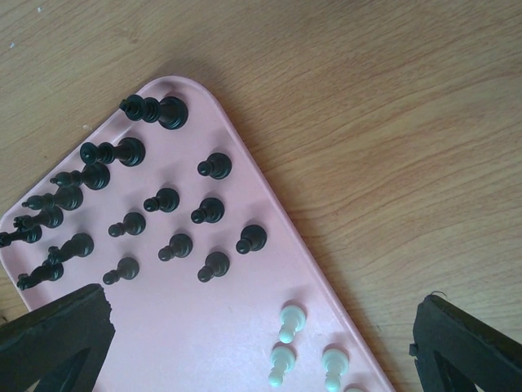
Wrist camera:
distance from camera to the white pawn near (292, 318)?
a) 82 mm
b) 124 mm
c) 187 mm
d) 281 mm
c
What's your best estimate of how long the white pawn near (292, 318) is?
a) 21 mm
b) 122 mm
c) 68 mm
d) 38 mm
a
How far is the pink tray near (189, 335) away from the white pawn near (292, 318)?
a) 333 mm
b) 163 mm
c) 39 mm
d) 79 mm
d
